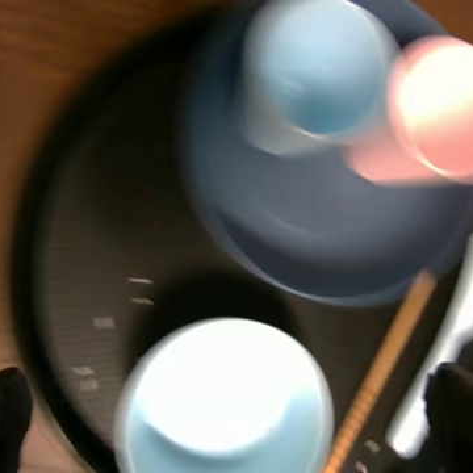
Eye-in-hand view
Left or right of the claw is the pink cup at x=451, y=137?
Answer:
right
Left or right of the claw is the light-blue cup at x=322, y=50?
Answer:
right
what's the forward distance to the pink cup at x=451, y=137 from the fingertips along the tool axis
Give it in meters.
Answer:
0.163 meters
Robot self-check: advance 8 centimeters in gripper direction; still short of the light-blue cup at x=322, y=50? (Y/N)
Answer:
Y
